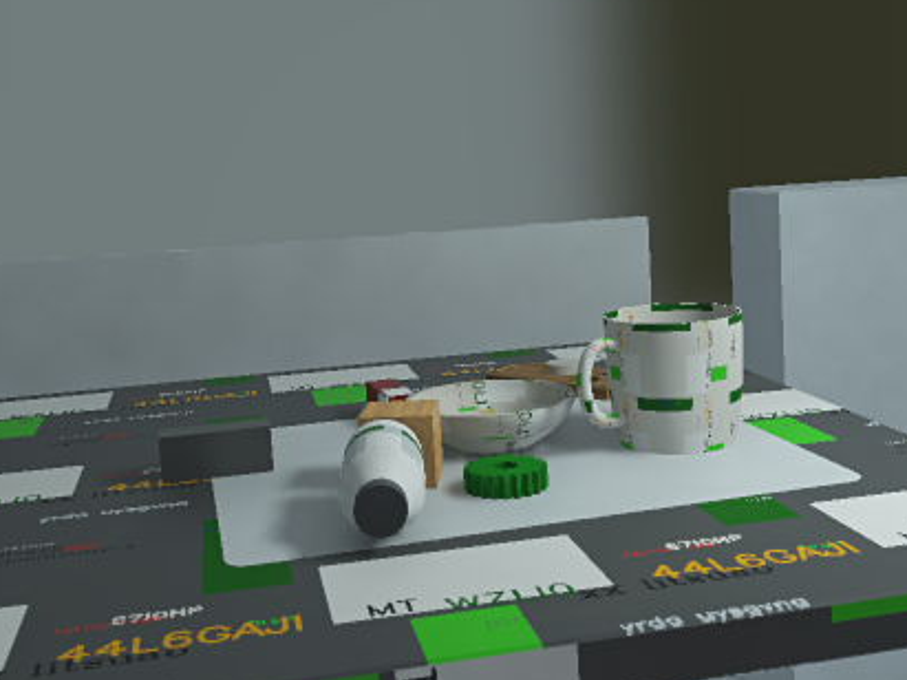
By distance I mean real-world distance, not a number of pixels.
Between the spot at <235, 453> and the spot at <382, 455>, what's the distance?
197mm

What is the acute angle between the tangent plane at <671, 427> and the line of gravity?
8 degrees

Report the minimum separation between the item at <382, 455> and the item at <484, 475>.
27mm

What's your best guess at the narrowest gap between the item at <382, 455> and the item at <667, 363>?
126mm

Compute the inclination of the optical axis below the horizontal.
9 degrees

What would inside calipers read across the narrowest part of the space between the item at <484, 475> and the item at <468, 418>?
35mm

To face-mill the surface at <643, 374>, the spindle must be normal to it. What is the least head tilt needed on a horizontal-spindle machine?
2 degrees

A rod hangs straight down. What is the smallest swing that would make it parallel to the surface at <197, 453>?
0 degrees

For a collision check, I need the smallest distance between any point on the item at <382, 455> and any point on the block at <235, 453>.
100mm

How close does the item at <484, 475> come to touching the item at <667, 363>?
61mm

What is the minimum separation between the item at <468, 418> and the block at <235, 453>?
99mm

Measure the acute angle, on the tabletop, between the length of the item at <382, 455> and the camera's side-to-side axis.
87 degrees

